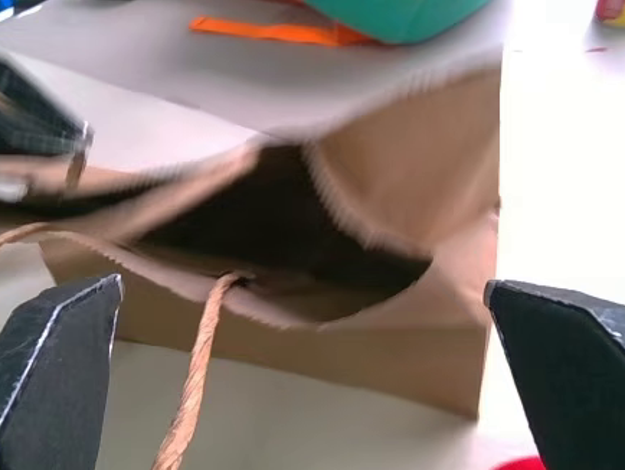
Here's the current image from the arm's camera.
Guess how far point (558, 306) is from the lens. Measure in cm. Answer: 8.6cm.
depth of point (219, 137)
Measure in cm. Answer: 40.8cm.
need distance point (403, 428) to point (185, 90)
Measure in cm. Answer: 33.8cm.
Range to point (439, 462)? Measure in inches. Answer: 8.5in.
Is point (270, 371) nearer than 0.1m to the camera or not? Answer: No.
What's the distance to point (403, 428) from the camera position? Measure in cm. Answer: 22.5cm.
